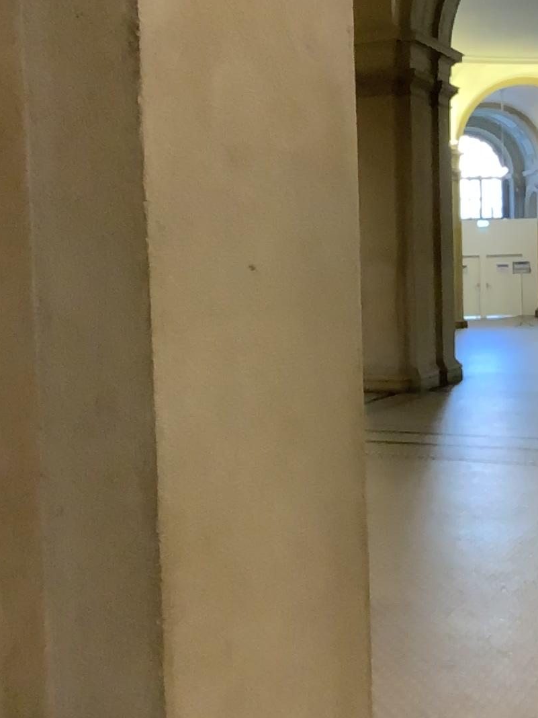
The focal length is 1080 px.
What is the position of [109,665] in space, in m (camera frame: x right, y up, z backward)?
(-0.20, -0.40, -1.43)

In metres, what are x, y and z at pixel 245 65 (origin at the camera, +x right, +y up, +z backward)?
(-0.03, 0.43, -1.57)

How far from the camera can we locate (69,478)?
1444 millimetres

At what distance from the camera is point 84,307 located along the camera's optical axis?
1411 mm

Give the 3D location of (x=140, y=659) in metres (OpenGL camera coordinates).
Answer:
(-0.16, -0.39, -1.42)

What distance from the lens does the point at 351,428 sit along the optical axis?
1.88 meters

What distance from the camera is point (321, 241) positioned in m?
1.76

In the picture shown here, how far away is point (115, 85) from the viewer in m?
1.36

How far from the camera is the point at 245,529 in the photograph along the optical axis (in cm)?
159

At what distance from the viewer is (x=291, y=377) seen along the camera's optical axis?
1.70 meters

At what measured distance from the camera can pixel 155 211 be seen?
137 cm

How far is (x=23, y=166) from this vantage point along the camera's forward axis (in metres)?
1.40

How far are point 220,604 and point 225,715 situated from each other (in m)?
0.16
